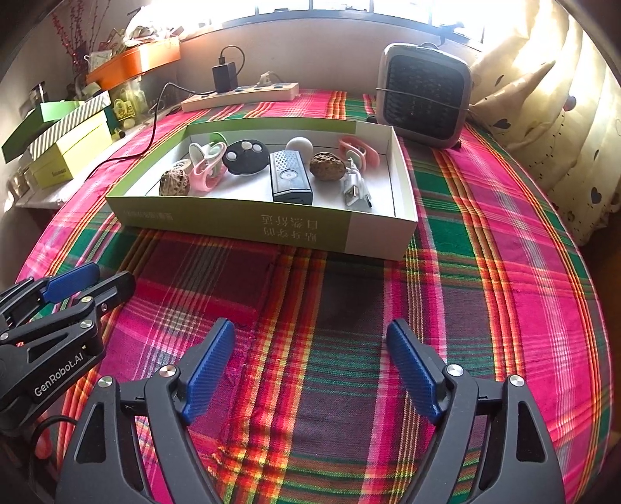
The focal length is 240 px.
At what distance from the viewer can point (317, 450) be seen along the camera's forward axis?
0.08 m

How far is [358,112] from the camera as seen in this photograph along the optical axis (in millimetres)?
332

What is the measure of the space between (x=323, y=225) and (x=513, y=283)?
151mm

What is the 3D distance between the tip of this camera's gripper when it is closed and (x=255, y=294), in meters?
0.04

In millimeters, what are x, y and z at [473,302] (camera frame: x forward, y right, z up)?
(125, 105, -27)

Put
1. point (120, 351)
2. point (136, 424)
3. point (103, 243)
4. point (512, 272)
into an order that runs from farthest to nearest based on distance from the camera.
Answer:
point (103, 243) > point (512, 272) > point (120, 351) > point (136, 424)

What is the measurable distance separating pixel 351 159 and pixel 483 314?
0.16m

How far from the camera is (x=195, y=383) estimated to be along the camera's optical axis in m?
0.07

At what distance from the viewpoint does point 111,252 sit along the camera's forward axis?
15.4cm

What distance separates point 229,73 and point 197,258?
1.417ft

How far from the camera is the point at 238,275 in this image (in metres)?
0.14

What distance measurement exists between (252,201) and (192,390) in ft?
0.32

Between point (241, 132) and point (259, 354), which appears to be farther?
point (241, 132)

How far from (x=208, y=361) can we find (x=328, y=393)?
57 millimetres

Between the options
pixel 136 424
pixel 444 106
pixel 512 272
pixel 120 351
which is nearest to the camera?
pixel 136 424

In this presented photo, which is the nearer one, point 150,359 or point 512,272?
point 150,359

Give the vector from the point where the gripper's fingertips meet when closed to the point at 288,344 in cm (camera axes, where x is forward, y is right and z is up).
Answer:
(-1.4, -1.1, -0.6)

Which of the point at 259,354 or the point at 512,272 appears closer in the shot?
the point at 259,354

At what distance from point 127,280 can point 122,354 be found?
0.160ft

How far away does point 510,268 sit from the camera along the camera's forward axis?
139 millimetres

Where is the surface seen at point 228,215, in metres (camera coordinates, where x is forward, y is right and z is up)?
(0.136, -0.048, 0.027)

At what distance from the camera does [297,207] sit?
0.406ft

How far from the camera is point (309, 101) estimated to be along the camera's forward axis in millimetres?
369

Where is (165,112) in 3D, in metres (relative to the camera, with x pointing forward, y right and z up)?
(0.451, -0.371, 0.385)

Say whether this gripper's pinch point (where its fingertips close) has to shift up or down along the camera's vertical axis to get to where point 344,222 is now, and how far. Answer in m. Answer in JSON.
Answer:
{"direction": "up", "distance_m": 0.057}

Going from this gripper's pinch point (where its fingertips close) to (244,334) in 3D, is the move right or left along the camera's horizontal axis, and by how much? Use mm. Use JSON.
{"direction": "left", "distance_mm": 35}

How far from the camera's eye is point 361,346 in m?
0.11
